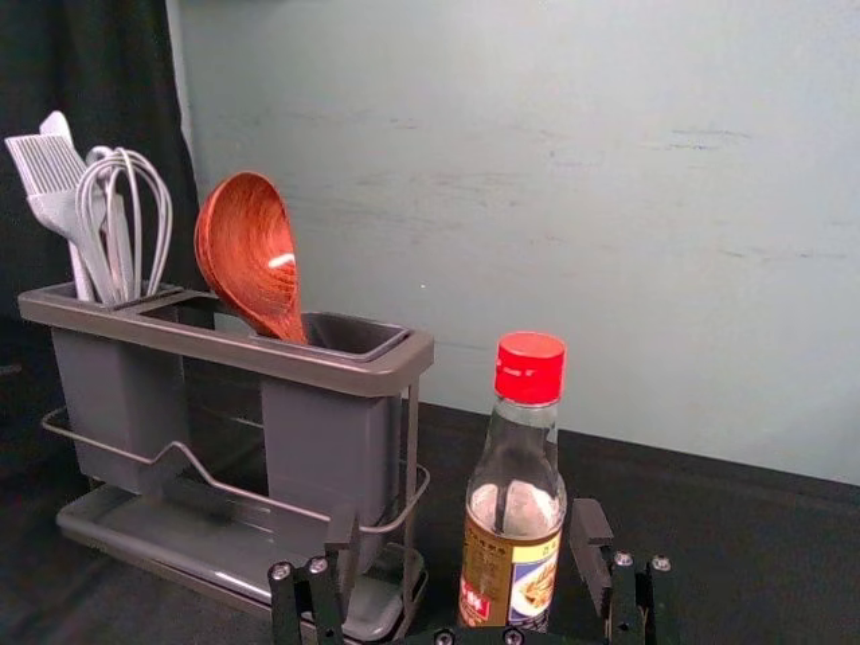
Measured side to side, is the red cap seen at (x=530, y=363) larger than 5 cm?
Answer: Nope.
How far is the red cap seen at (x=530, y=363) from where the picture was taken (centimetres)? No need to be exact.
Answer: 21 cm.
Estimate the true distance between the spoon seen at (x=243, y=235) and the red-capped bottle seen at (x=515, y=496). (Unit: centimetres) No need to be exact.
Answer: 17 cm.
